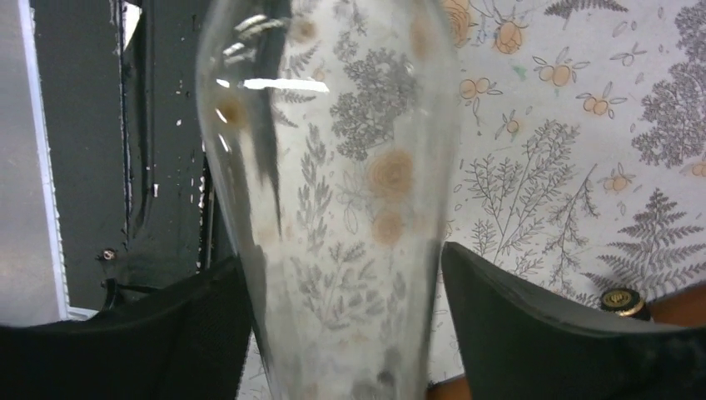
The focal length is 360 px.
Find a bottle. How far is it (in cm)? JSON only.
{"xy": [327, 74], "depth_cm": 24.1}
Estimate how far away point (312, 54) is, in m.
0.235
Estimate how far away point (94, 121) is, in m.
0.262
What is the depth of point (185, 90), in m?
0.253
